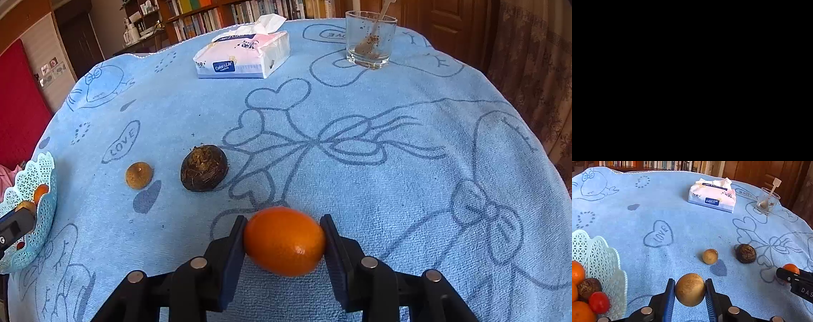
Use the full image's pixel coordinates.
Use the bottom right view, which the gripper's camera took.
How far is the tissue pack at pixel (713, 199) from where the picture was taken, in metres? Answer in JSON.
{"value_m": 0.365}
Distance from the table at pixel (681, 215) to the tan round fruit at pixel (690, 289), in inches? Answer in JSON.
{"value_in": 9.9}
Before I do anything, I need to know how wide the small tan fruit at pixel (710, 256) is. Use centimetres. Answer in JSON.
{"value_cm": 2.7}
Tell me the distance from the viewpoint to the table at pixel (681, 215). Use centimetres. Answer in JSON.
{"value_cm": 33.4}
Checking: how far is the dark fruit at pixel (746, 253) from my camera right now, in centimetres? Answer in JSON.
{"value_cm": 24.7}
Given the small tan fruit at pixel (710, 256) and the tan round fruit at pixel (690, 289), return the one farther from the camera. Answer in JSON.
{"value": "small tan fruit"}
